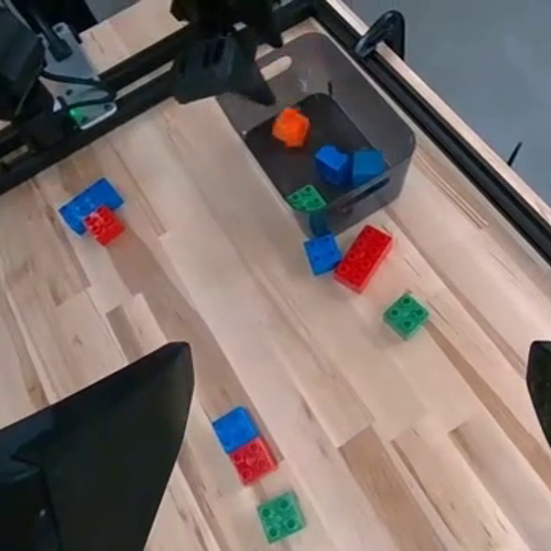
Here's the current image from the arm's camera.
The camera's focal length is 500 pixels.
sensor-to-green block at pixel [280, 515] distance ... 424 millimetres.
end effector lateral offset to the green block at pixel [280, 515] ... Left 44 millimetres.
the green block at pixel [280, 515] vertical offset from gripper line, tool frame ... Down 283 millimetres.
